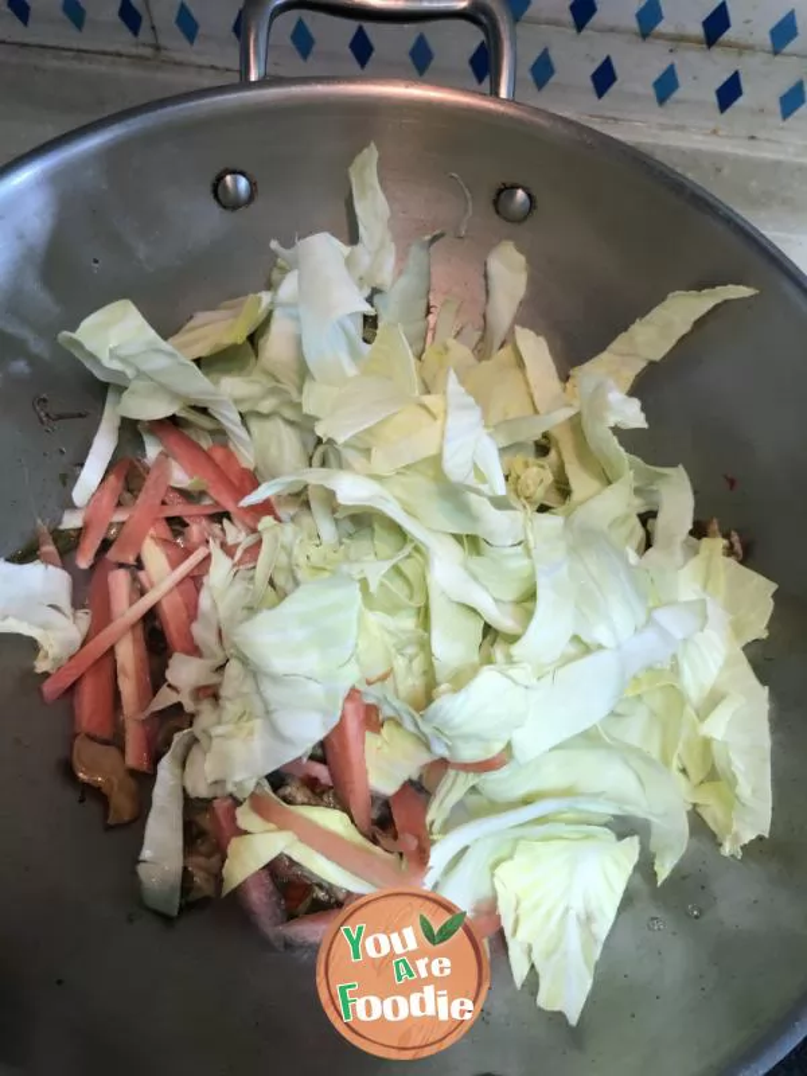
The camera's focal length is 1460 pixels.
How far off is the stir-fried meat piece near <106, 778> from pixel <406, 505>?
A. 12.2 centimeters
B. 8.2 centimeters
A
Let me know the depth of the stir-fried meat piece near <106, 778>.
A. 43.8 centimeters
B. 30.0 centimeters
A
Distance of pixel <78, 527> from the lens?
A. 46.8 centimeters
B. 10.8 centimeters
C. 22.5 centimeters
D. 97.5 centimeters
A
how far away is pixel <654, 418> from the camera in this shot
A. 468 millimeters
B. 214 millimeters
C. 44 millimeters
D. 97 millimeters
A
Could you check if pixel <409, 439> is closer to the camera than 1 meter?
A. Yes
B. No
A
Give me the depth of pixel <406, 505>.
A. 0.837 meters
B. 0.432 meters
B
